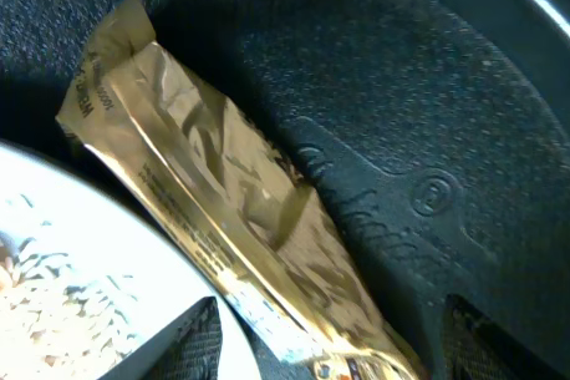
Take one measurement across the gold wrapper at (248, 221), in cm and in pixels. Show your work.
True size: about 3.6 cm
Edges: (199, 267), (297, 177)
Size in pixels = sqrt((297 - 199)^2 + (267 - 177)^2) = 133 px
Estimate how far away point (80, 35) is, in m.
0.10
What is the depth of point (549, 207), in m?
0.15
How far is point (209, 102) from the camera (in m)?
0.10
